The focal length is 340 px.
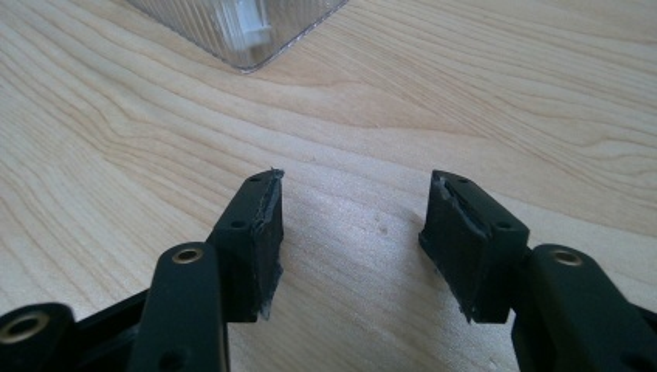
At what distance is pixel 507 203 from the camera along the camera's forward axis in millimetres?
114

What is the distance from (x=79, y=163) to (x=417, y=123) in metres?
0.129

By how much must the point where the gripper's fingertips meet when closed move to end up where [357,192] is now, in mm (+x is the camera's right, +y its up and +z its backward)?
(1, 6, -5)

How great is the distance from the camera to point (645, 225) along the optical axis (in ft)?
0.359

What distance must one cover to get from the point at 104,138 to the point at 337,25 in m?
0.113

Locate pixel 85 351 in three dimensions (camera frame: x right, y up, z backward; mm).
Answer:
(-43, -29, -59)

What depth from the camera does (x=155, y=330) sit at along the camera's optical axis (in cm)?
5.1

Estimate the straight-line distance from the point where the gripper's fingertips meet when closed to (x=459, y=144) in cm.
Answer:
4.9

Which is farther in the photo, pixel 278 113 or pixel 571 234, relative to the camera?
pixel 278 113

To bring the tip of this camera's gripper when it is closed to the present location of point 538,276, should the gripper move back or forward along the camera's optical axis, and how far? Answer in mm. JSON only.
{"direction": "back", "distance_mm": 49}

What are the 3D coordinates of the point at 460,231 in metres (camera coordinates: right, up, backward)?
(0.031, -0.010, -0.078)

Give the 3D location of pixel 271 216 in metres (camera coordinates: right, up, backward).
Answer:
(-0.013, -0.007, -0.082)

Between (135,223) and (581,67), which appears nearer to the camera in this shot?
(135,223)

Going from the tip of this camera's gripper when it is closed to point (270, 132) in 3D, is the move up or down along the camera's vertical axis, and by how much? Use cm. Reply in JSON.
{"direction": "up", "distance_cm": 2.9}

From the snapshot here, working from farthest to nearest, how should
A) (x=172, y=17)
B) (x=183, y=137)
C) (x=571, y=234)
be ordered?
(x=172, y=17), (x=183, y=137), (x=571, y=234)

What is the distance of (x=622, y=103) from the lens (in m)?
0.135

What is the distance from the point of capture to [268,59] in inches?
5.84

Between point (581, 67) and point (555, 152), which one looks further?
point (581, 67)

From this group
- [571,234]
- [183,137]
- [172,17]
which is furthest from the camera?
[172,17]

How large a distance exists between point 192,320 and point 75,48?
166 mm

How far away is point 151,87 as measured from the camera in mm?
143

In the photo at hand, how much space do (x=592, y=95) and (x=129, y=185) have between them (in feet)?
0.607

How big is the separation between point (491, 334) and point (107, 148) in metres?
0.146

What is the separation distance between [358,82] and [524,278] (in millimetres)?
101

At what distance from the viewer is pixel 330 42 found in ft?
0.510

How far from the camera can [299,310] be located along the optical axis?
0.099 m

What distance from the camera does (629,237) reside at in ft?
0.352
